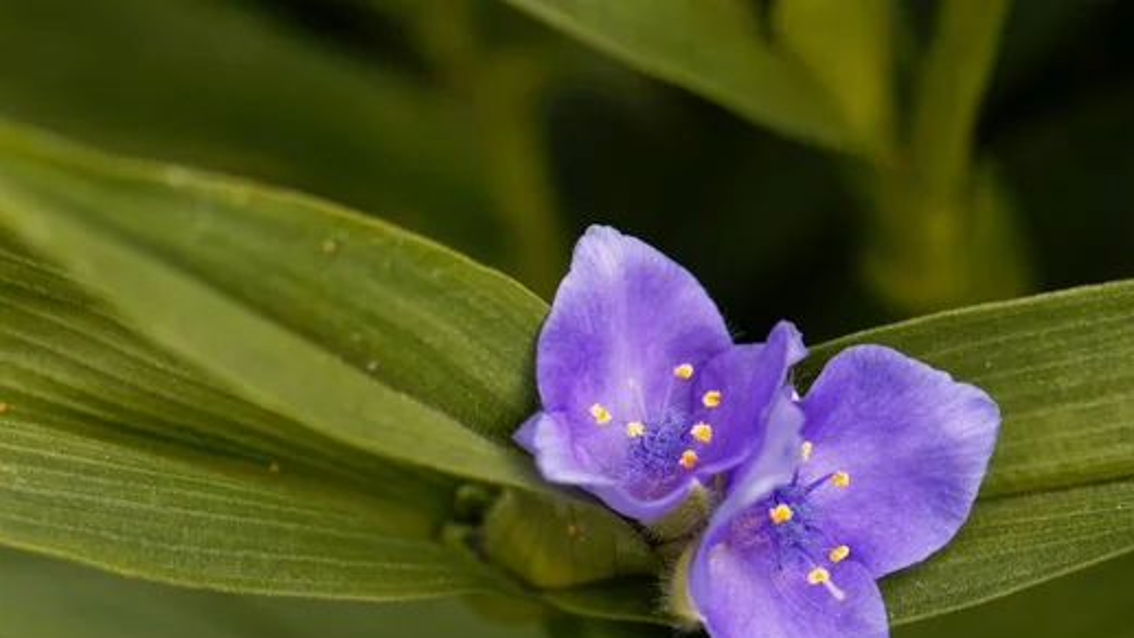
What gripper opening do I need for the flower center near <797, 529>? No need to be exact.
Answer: 1cm.
